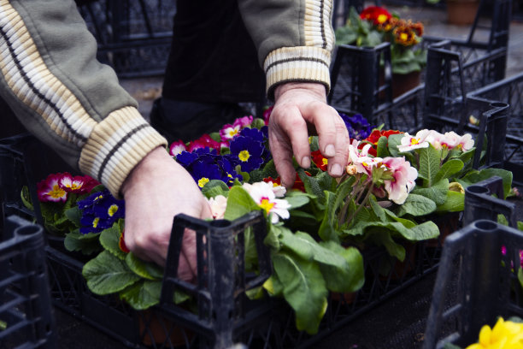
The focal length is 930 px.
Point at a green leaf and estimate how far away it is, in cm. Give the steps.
Position in the image: (302, 290)
Edge pixels: (286, 254), (317, 331)
Size in the image = sqrt((317 - 286)**2 + (331 - 254)**2) = 83 px
Real size ~ 9.2 cm
Depth = focal length * real size / size in the image = 930 * 9.2 / 83 = 103.1 cm
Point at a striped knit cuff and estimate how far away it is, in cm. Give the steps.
Position in the image: (118, 147)
Edge pixels: (93, 177), (143, 118)
Size in the image = sqrt((143 - 93)**2 + (177 - 118)**2) = 77 px
Real size ~ 8.9 cm
Depth = focal length * real size / size in the image = 930 * 8.9 / 77 = 107.5 cm
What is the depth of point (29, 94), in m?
1.101
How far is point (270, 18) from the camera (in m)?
1.306
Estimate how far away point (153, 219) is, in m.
1.034
